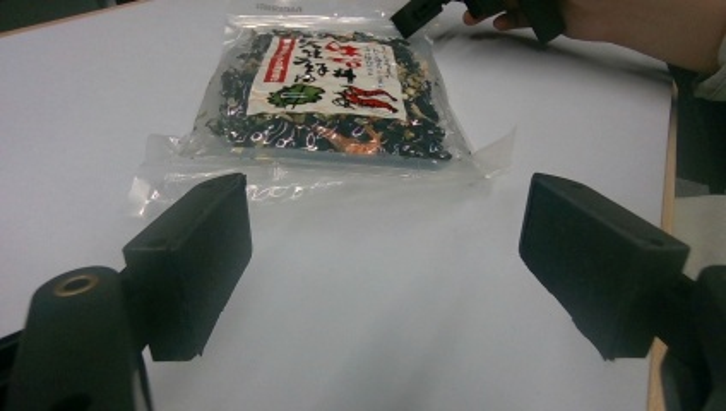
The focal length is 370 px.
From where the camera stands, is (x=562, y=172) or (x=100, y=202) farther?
(x=562, y=172)

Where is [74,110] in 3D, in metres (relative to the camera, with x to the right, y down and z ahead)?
(-0.192, -0.063, 0.245)

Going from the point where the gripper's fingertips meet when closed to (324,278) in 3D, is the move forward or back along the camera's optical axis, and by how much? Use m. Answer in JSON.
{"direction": "forward", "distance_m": 0.053}

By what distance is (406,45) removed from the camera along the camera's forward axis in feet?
1.052

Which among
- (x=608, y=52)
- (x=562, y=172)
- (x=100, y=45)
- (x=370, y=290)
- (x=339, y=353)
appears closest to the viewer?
(x=339, y=353)

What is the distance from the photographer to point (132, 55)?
12.22 inches

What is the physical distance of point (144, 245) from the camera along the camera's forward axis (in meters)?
0.068

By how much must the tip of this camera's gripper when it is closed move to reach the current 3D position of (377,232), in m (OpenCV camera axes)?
(0.002, 0.017, 0.075)

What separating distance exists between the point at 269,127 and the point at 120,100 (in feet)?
0.410

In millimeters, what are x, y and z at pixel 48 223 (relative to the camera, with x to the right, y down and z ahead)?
(-148, 8, 174)

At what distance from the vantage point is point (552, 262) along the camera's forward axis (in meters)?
0.089

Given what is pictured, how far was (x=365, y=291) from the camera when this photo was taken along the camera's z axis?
15.7 cm

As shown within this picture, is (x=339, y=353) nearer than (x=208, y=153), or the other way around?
(x=339, y=353)

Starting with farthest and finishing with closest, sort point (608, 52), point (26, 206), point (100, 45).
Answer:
point (608, 52) > point (100, 45) > point (26, 206)

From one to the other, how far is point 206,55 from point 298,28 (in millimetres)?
86

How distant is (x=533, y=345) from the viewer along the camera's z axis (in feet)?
0.471

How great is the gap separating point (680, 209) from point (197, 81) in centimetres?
33.6

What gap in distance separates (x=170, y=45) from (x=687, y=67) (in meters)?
0.448

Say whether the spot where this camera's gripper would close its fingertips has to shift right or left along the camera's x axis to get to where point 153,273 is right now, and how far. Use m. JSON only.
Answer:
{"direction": "left", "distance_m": 0.043}

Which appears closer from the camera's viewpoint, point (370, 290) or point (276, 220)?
point (370, 290)

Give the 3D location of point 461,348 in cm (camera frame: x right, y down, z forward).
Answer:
(3.8, 5.4, 14.1)

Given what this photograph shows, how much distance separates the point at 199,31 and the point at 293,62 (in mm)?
147

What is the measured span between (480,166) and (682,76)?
0.260m

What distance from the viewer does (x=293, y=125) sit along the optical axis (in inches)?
8.58

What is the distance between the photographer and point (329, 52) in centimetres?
28.9

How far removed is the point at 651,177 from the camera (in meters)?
0.229

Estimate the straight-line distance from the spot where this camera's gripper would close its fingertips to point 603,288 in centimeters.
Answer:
5.9
